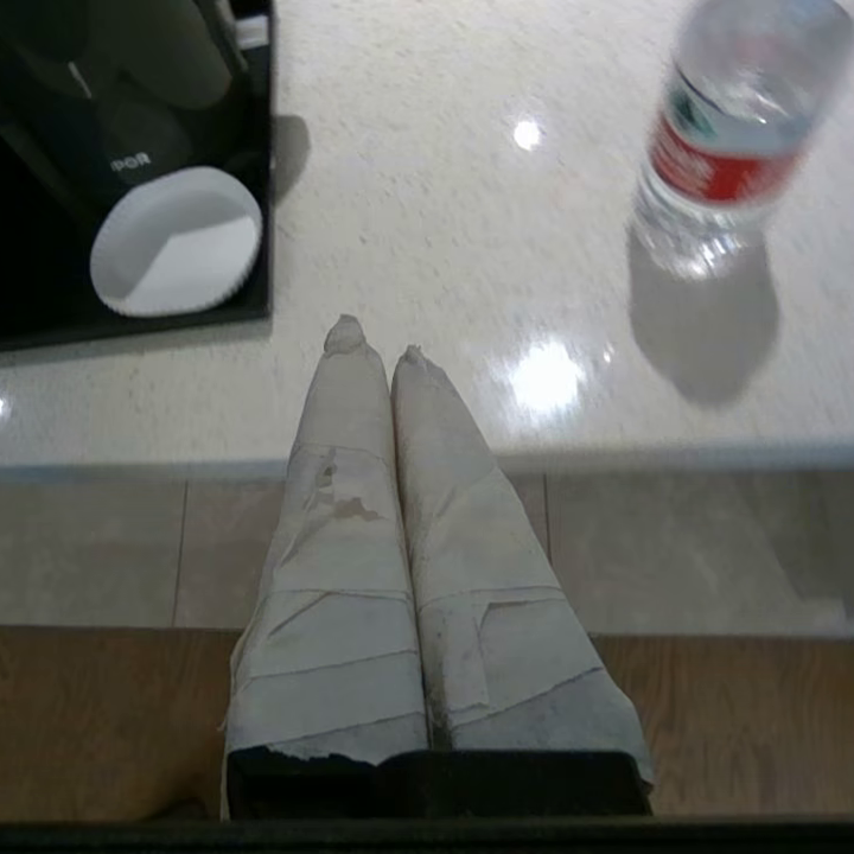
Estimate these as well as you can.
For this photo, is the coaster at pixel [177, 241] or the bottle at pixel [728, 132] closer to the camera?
the bottle

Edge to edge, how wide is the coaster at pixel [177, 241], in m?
about 0.106 m

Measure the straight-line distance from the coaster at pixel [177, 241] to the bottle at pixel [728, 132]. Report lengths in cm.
about 29.0 cm

